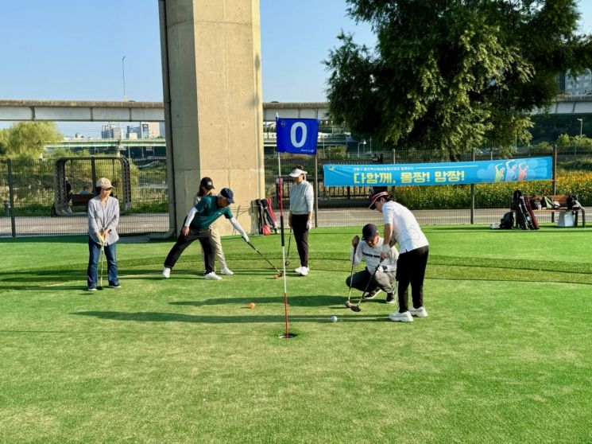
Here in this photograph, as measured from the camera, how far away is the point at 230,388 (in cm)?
498

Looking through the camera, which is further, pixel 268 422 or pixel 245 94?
pixel 245 94

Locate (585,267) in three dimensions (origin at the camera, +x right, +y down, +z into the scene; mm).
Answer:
(5588, 883, 10602)

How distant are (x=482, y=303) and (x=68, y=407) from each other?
5.79m

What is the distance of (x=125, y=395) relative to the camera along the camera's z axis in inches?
192

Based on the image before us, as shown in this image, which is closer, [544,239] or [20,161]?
[544,239]

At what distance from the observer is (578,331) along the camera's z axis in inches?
255

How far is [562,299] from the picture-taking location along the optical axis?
8.10 metres

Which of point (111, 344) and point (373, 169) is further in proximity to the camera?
point (373, 169)

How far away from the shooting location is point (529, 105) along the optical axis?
32.0m

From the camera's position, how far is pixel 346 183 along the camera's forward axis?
18594mm

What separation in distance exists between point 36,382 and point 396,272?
4.30 meters

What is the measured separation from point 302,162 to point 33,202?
16.0 metres

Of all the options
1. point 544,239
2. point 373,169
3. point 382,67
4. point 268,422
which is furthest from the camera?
point 382,67

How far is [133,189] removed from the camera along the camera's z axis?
29.4 metres

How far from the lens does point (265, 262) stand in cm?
1205

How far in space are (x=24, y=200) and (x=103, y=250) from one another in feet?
78.5

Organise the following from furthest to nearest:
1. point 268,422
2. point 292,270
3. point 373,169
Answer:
point 373,169 → point 292,270 → point 268,422

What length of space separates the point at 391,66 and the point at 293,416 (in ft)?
84.8

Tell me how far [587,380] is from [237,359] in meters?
3.35

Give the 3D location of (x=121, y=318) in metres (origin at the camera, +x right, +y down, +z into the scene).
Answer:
(-2.41, 1.33, 7.57)

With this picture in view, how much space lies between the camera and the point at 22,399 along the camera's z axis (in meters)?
4.81

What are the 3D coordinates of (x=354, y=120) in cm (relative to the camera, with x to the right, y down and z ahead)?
(338, -583, 3158)
